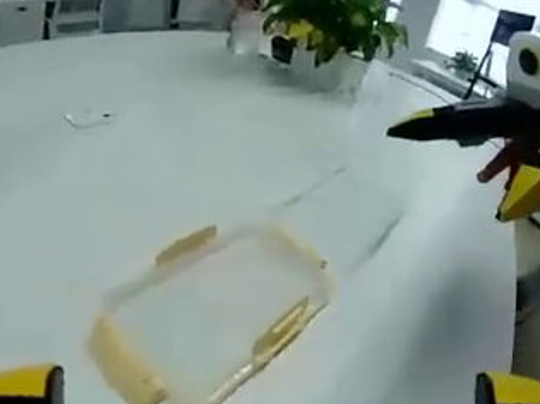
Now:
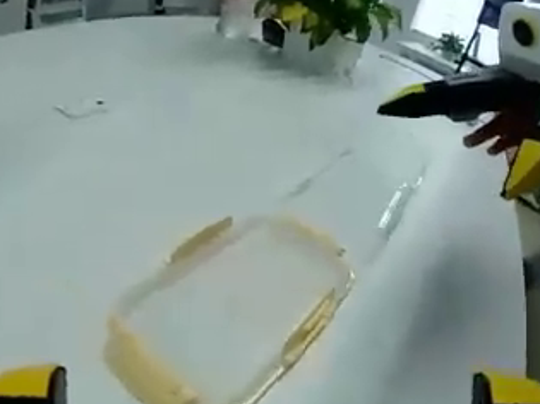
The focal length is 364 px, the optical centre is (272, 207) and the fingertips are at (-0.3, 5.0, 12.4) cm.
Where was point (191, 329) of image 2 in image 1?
[169, 327]
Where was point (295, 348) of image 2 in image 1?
[266, 350]
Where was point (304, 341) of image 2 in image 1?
[275, 344]
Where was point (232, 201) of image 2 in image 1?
[221, 210]
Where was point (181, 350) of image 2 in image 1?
[158, 346]
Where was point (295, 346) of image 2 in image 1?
[266, 348]
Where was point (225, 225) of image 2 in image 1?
[210, 233]
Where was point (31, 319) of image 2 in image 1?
[25, 313]
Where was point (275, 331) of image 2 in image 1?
[247, 333]
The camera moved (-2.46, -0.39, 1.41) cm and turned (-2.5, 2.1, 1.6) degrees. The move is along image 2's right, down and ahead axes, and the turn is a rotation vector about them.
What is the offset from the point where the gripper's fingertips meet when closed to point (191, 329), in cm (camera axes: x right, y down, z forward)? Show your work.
In image 1: (169, 327)
Lens distortion: small
With the camera's turn undone = (169, 327) rotated by (2.5, -2.1, -1.6) degrees = (159, 314)
Disparity in x = 159 - 191 = -32 px
Pixels from centre = 159 - 272 = -113 px
Depth = (focal length * move right - pixels from centre * move ahead) / disparity = (364 * (-2.46) - (-113) * 1.41) / (-32) = (-895.44 - (-159.33)) / (-32) = -736.11 / (-32) = 23.0 cm
Right of the camera ≈ -5.4 cm
Down from the camera ≈ 8.2 cm
From the fingertips = (right, down, depth) - fingertips = (-5.4, 8.2, 23.0) - (-0.3, 5.0, 12.4) = (-5.1, 3.2, 10.6) cm
Between the fingers? no
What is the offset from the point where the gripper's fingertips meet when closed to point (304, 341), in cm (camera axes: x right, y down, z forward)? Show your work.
In image 1: (275, 344)
Lens distortion: small
With the camera's turn undone = (275, 344) rotated by (2.5, -2.1, -1.6) degrees = (265, 326)
Disparity in x = 265 - 304 = -39 px
Pixels from centre = 265 - 272 = -7 px
Depth = (focal length * move right - pixels from centre * move ahead) / disparity = (364 * (-2.46) - (-7) * 1.41) / (-39) = (-895.44 - (-9.87)) / (-39) = -885.57 / (-39) = 22.7 cm
Right of the camera ≈ 2.1 cm
Down from the camera ≈ 8.8 cm
From the fingertips = (right, down, depth) - fingertips = (2.1, 8.8, 22.7) - (-0.3, 5.0, 12.4) = (2.4, 3.8, 10.3) cm
Between the fingers? no
